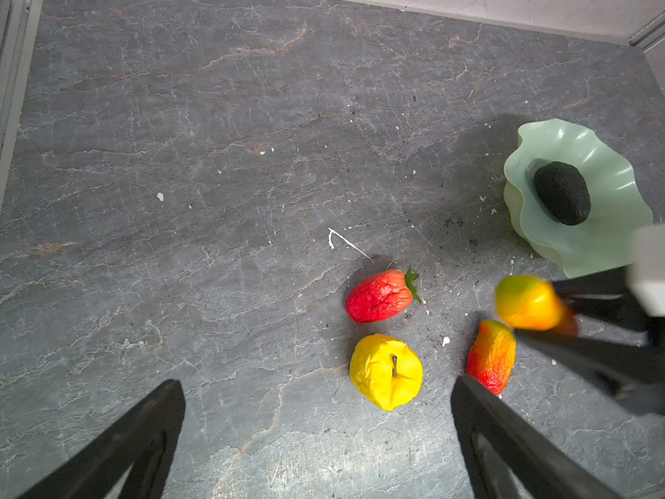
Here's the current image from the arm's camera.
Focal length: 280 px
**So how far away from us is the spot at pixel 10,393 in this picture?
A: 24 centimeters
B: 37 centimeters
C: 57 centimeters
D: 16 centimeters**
A

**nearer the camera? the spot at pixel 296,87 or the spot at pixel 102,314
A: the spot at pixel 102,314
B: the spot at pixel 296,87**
A

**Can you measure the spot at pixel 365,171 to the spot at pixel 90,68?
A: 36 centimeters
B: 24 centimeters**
A

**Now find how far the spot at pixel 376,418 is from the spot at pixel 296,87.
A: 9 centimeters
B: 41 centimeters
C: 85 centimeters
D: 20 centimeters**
B

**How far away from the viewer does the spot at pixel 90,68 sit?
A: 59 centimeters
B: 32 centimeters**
B

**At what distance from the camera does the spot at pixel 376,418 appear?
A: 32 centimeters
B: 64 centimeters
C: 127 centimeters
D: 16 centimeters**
A

